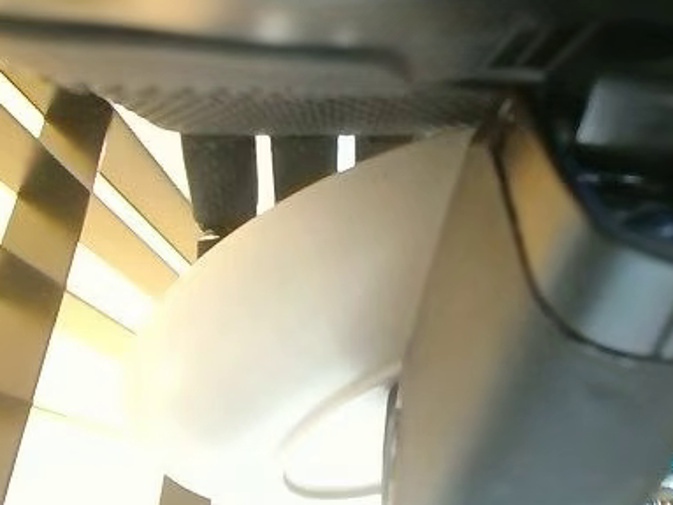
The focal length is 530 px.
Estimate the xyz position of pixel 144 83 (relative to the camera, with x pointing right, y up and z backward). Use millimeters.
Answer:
(-25, 22, -74)

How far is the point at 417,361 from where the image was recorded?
0.272 feet

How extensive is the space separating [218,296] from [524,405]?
5.9cm

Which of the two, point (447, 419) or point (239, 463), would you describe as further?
point (239, 463)

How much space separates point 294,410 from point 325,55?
0.204 feet

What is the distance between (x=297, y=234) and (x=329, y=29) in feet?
0.135

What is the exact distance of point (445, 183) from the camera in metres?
0.089

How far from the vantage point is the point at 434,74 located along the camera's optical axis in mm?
67

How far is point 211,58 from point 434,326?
4.5 centimetres

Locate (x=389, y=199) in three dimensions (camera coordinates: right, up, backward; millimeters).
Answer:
(9, 9, -92)

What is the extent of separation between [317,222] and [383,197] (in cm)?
1.2

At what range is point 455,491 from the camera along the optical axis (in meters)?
0.076

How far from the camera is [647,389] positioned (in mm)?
55

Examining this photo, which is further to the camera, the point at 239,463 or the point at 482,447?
the point at 239,463

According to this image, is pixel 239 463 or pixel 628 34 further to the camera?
pixel 239 463

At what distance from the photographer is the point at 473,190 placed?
7.4 cm

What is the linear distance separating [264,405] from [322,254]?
0.099ft

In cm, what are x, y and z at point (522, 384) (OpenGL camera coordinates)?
(2.1, -1.5, -6.0)

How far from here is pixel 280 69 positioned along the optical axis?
67 mm

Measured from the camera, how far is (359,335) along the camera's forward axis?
3.65 inches

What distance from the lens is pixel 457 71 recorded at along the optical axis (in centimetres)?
6.7
